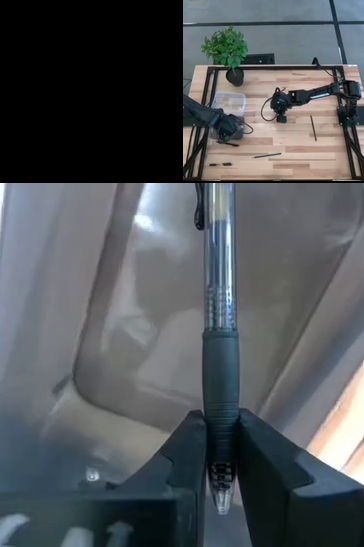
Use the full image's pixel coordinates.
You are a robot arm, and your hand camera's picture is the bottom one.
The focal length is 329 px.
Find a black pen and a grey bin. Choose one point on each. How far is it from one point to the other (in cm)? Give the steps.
Black pen: pixel (217, 315), depth: about 10.1 cm
Grey bin: pixel (166, 335), depth: about 19.8 cm
Offset across the image: about 2.3 cm
Depth offset = 19.8 - 10.1 = 9.7 cm
Total distance = sqrt(offset across the image^2 + depth offset^2) = sqrt(2.3^2 + 9.7^2) = 10.0 cm
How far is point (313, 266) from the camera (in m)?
0.179
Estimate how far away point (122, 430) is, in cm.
22.7
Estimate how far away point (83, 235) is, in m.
0.176
